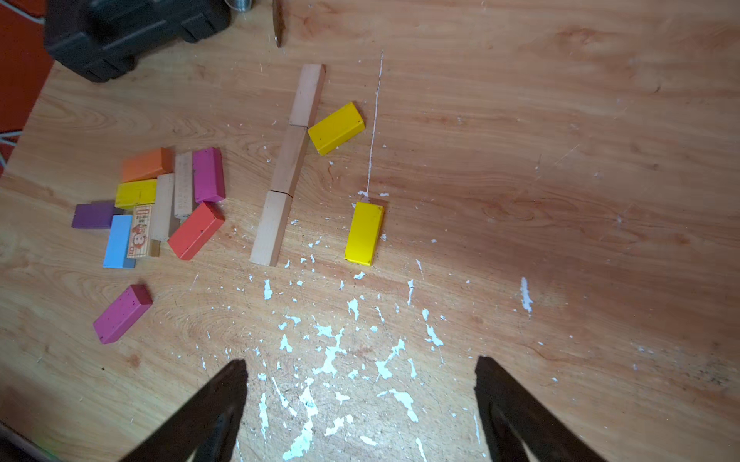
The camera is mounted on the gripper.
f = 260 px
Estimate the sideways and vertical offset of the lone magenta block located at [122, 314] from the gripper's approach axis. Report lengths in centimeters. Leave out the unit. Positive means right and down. (-27.2, 12.7)
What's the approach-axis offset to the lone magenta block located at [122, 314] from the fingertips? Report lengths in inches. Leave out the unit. 6.1
